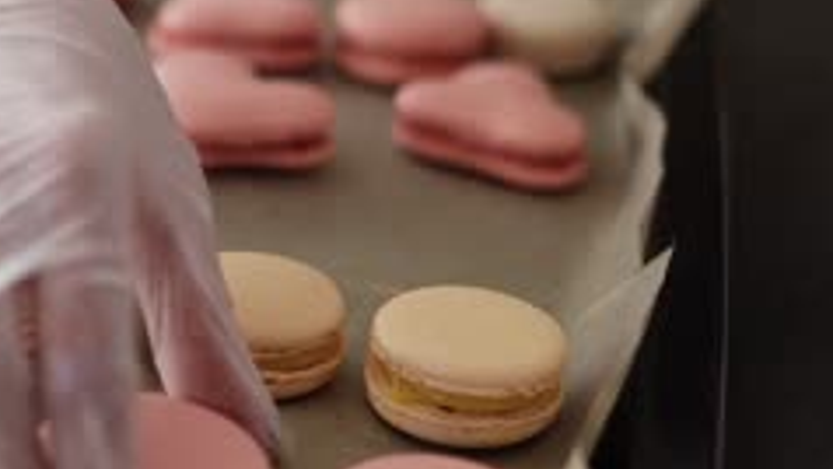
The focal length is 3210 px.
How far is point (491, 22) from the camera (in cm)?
97.6
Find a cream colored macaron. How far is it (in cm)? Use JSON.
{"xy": [467, 365], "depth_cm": 75.2}
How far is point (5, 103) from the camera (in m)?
0.67
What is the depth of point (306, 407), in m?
0.78
